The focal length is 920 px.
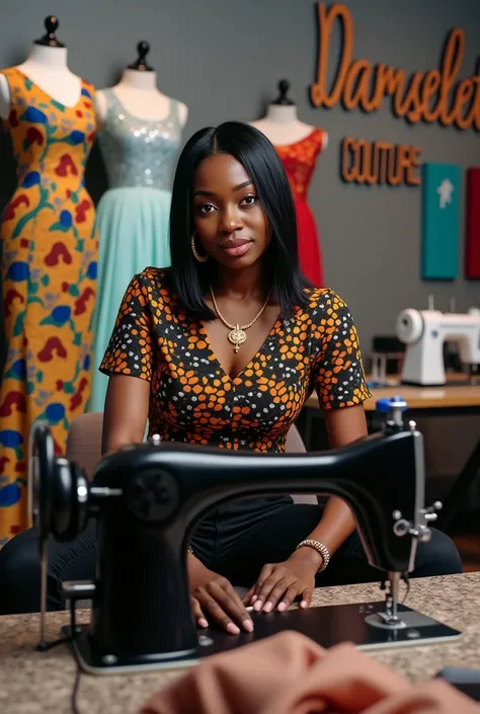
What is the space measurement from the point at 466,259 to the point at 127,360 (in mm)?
3289

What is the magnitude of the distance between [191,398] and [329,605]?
58 centimetres

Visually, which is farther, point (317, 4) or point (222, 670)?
point (317, 4)

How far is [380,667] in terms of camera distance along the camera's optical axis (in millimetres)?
815

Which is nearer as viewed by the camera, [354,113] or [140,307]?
[140,307]

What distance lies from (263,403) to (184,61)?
2661 mm

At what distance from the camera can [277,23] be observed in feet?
13.6

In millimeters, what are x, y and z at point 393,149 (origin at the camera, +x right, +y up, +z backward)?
(727, 984, -4383)

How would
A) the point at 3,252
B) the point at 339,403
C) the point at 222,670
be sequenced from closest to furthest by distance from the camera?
the point at 222,670, the point at 339,403, the point at 3,252

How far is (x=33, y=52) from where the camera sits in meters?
3.31

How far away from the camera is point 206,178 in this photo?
1.69 metres

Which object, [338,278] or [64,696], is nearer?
[64,696]

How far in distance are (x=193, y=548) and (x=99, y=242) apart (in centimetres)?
203

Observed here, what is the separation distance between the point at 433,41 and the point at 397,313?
4.37 feet

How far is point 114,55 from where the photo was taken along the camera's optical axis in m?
3.77

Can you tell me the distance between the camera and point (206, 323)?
176cm

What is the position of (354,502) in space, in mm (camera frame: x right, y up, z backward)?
(136, -173, -1095)

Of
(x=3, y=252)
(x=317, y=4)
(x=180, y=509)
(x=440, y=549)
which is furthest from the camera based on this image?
(x=317, y=4)

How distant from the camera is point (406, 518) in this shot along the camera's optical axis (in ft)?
3.54

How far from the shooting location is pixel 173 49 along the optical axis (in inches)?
154

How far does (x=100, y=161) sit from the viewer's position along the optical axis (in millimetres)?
3758

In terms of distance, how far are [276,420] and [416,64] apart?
323cm

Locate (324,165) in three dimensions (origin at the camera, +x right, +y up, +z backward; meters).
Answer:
(0.39, 0.89, -4.28)
